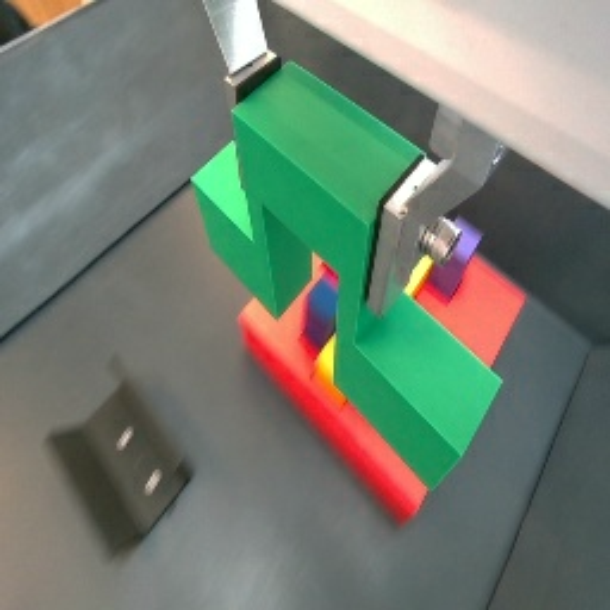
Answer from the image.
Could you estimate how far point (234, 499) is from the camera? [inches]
About 15.0 inches.
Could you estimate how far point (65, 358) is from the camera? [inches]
About 17.4 inches.
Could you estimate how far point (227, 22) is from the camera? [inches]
About 5.0 inches.
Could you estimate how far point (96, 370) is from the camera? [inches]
About 17.2 inches.
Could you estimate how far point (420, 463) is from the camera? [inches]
About 6.4 inches.
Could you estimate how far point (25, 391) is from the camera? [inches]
About 16.7 inches.
